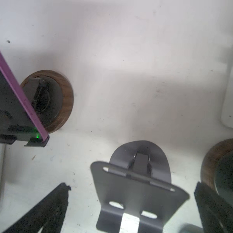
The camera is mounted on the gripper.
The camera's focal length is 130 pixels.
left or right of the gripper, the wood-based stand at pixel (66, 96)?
Left!

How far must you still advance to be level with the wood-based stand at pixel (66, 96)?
About 12.1 centimeters.

